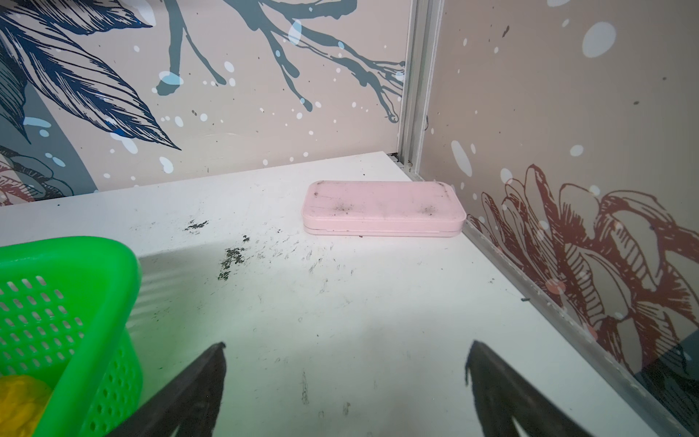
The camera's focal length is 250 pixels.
[INFO] nearer of point (622,355) and point (73,209): Point (622,355).
[INFO] camera proximity point (141,389) vs point (392,206): Point (141,389).
[INFO] point (595,155)-point (494,124) closer to camera: Point (595,155).
[INFO] camera-to-point (103,40) distance: 33.3 cm.
